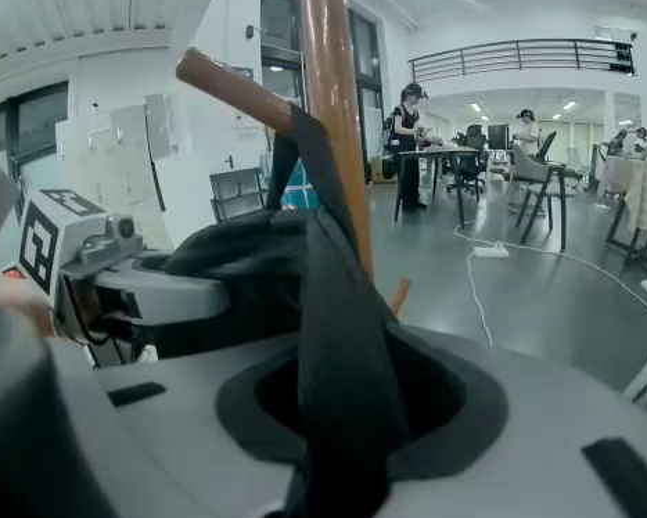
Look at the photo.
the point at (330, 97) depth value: 0.11 meters.
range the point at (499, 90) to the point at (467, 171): 2.90 meters.
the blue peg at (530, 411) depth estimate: Not in this picture.
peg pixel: (233, 86)
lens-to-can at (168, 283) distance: Can not visible.
